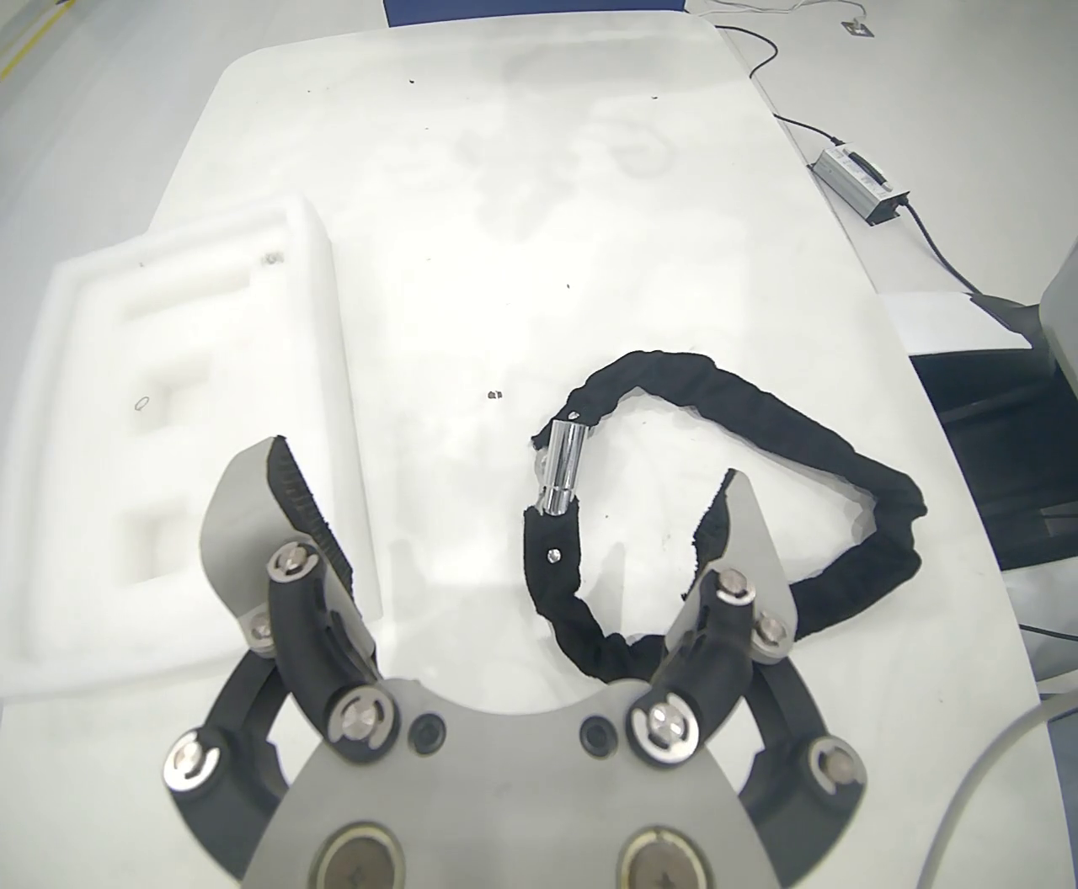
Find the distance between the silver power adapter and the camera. 107.7 centimetres.
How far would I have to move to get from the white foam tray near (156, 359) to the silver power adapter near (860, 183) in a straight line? 164.1 centimetres.
